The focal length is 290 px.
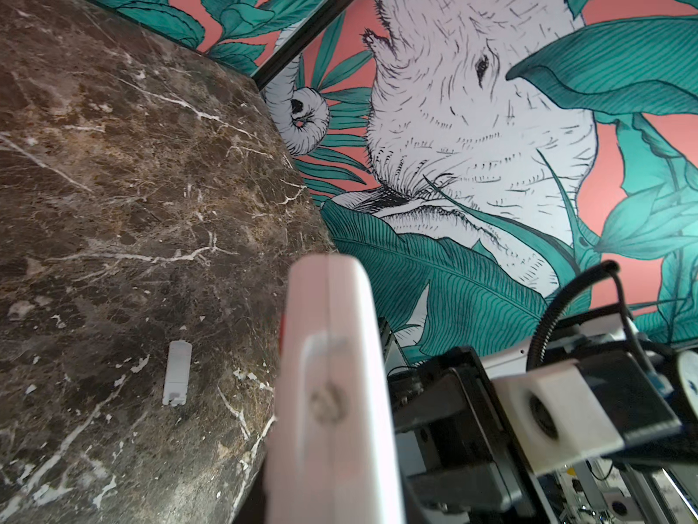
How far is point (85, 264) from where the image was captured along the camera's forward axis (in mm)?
267

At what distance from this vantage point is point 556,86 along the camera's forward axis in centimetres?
62.8

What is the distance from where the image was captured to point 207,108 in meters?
0.525

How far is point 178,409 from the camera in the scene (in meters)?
0.294

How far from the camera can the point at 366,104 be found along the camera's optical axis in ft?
2.461

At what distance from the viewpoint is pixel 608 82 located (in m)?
0.602

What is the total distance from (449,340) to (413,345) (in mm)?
100

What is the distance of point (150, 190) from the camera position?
1.177 ft

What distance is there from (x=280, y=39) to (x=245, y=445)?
0.881 m

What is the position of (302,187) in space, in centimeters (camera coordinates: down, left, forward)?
(-18.0, 12.2, 74.3)

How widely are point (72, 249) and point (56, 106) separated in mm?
161

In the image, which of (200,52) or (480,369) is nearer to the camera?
(480,369)

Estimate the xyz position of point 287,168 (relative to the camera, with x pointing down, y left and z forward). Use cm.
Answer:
(-21.6, 15.5, 71.2)

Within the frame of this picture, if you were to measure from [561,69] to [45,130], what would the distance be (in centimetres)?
85.3

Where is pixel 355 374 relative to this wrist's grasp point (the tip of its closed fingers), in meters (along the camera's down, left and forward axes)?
(-0.026, -0.009, -0.031)

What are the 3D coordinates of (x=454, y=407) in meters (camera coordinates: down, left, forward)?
(0.083, -0.064, 0.189)

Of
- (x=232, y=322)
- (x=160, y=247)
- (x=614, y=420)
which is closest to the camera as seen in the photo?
(x=614, y=420)

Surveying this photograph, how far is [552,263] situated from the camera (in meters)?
0.711

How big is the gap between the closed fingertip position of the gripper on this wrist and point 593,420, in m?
0.114

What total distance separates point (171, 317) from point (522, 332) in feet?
2.553

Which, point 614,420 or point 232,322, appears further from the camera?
point 232,322

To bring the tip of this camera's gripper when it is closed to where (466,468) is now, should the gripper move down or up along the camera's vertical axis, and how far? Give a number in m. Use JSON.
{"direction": "down", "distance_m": 0.056}

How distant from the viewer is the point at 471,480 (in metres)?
0.163

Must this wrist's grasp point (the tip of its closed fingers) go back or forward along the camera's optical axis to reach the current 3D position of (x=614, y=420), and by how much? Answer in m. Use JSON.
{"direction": "forward", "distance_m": 0.033}

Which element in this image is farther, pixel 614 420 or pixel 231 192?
pixel 231 192

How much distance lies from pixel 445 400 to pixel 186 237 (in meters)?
0.357

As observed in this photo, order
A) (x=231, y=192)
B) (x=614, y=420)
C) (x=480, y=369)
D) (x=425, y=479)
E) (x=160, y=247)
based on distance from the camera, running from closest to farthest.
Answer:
(x=425, y=479), (x=614, y=420), (x=480, y=369), (x=160, y=247), (x=231, y=192)
